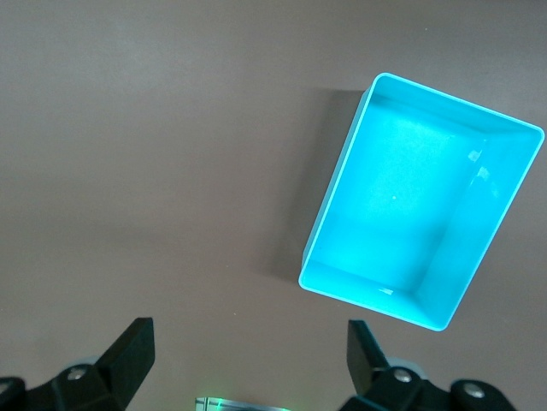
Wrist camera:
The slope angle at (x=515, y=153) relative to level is 89 deg.
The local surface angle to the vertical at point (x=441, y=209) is 90 deg.
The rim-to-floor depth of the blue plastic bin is 10.9 centimeters.
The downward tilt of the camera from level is 77 deg.
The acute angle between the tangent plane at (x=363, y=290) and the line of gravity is 1 deg.
